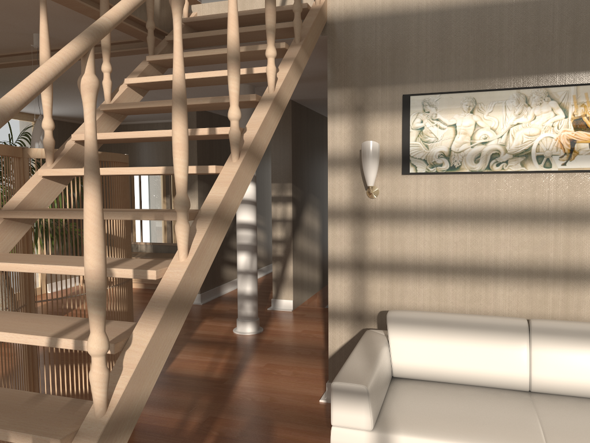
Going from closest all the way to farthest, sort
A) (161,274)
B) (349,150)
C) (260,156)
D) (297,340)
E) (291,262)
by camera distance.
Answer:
(161,274), (260,156), (349,150), (297,340), (291,262)

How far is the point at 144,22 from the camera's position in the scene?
3.19 meters

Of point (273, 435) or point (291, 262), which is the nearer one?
point (273, 435)

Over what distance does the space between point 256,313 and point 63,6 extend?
3154 millimetres

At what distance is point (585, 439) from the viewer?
2.10 m

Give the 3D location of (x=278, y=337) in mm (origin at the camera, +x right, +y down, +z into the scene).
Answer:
(-156, 1104, 4858)

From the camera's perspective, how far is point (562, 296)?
2961 mm

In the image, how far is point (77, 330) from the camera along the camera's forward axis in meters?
1.55

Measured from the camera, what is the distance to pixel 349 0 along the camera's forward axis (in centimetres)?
322

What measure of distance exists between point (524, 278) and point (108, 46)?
2.67 m

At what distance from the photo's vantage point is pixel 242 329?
500cm

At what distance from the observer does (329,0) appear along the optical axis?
326 centimetres

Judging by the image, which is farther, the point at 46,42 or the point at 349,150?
the point at 349,150

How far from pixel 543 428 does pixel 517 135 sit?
1597 millimetres

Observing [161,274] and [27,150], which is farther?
[27,150]

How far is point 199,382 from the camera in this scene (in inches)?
149

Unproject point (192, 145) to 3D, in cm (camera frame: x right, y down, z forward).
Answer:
(-124, -92, 616)

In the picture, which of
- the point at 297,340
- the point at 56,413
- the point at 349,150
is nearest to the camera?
the point at 56,413

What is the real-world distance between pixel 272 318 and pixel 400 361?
293 cm

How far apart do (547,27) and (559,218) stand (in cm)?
108

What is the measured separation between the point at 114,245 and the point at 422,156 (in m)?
1.93

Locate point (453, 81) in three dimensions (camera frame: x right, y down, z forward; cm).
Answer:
(95, -84, 306)

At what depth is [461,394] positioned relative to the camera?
2.54m
